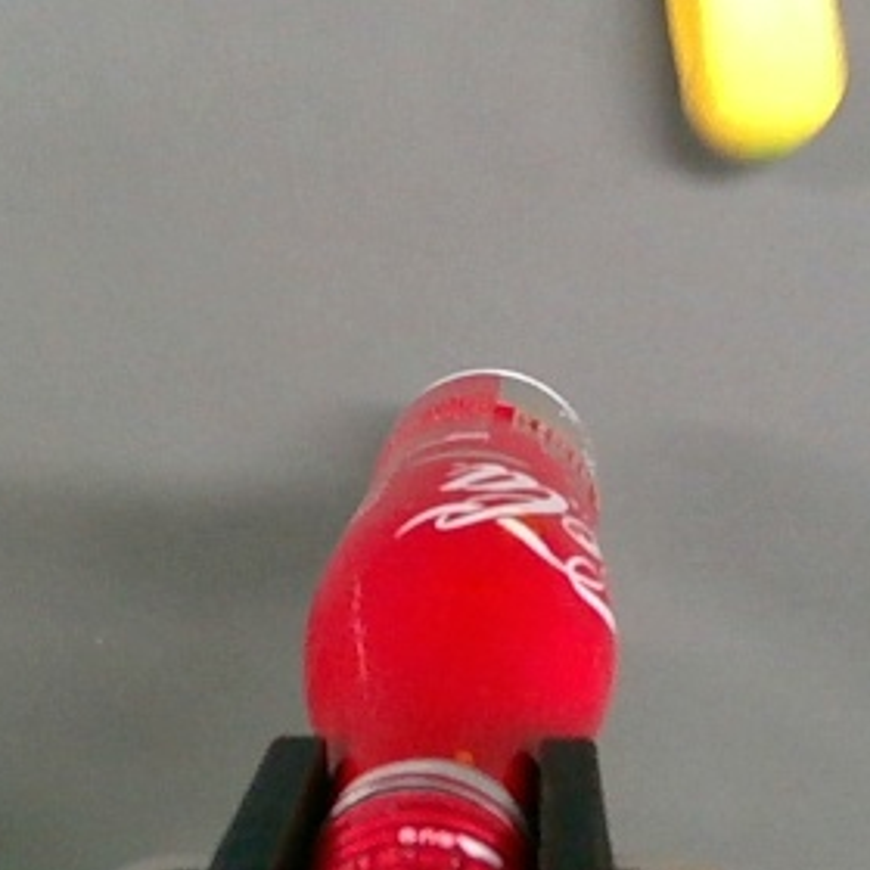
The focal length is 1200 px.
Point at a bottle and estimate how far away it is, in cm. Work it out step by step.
Location: (458, 641)
Endpoints: (312, 721), (595, 732)
Apparent span = sqrt((595 - 312)^2 + (732 - 721)^2) = 283 px
Physical span: about 3.7 cm
Distance = focal length * physical span / apparent span = 1200 * 3.7 / 283 = 15.7 cm
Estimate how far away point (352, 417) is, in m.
0.399
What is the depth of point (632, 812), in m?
0.428
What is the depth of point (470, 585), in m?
0.165
